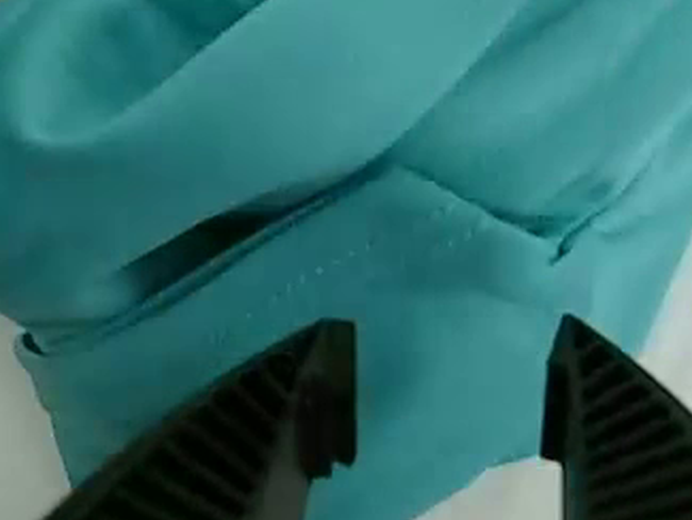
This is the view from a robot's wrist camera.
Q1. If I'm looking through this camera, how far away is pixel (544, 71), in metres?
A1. 0.155 metres

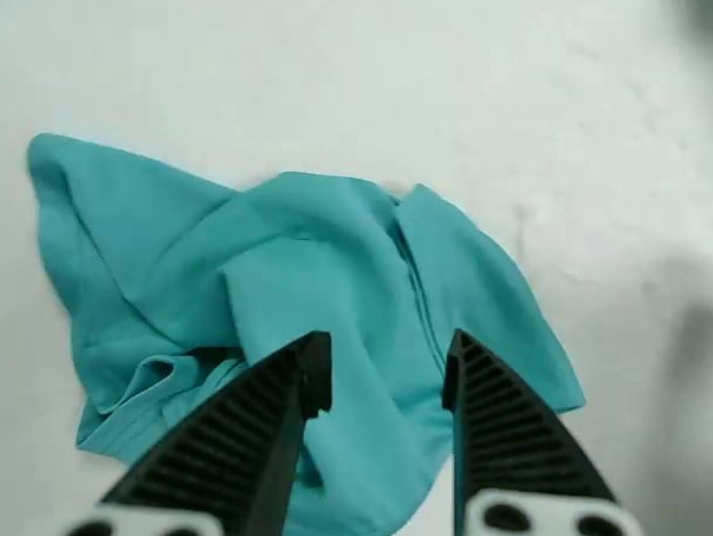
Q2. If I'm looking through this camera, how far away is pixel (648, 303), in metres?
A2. 0.272 metres

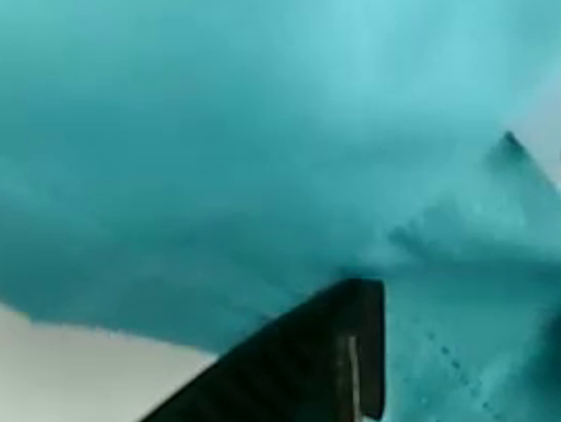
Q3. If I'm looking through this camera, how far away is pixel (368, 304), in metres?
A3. 0.126 metres

